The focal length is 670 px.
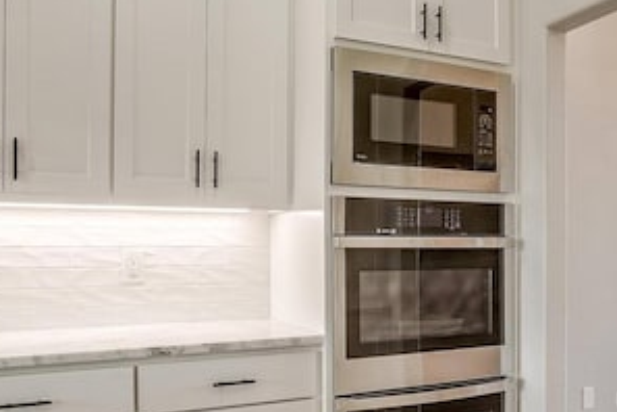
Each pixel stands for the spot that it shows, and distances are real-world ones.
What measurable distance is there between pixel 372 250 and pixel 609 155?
2046 mm

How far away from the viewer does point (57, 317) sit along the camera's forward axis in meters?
2.75

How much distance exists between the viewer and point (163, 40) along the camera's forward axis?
2590mm

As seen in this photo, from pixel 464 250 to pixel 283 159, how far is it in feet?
2.57

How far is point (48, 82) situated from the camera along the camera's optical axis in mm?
2475

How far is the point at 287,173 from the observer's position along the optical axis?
2.71m

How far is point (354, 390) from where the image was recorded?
2.43 meters

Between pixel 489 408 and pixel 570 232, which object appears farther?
pixel 570 232

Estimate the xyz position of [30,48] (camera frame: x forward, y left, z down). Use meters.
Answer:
(2.47, 0.86, -0.49)

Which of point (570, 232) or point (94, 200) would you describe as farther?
point (570, 232)

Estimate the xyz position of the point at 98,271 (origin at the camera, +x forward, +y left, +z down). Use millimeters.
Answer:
(2808, 777, 263)

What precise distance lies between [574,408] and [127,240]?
8.28ft

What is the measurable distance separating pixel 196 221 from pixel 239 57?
2.32ft

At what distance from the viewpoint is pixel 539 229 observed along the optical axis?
8.38 ft

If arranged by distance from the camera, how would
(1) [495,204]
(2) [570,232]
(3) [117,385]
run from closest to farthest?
1. (3) [117,385]
2. (1) [495,204]
3. (2) [570,232]

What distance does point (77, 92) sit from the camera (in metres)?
2.50

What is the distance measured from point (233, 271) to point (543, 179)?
136 cm

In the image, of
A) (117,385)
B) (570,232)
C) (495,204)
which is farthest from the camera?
(570,232)

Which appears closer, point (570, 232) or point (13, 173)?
point (13, 173)

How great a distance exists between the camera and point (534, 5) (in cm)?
264

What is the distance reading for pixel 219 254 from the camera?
2971 mm

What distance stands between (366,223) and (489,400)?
0.88 meters

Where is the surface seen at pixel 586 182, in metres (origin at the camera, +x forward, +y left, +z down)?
(3.69, -1.61, -0.15)
